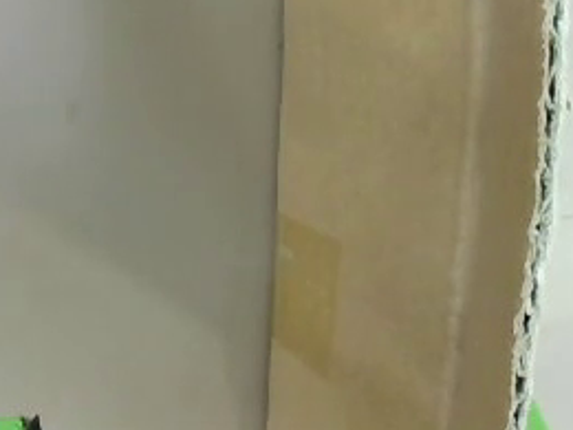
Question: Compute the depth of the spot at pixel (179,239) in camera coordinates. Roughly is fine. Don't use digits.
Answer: twenty-seven centimetres

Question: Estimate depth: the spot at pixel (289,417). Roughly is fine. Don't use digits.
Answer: twenty-eight centimetres

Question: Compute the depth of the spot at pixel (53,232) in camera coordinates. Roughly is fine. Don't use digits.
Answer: twenty-five centimetres

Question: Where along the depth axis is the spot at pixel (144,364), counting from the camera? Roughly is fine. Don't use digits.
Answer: twenty-eight centimetres

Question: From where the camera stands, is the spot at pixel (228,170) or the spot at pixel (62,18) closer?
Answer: the spot at pixel (62,18)

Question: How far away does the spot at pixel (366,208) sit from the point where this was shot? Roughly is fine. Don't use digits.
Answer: twenty-two centimetres

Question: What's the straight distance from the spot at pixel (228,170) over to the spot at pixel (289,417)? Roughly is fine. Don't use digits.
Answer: nine centimetres

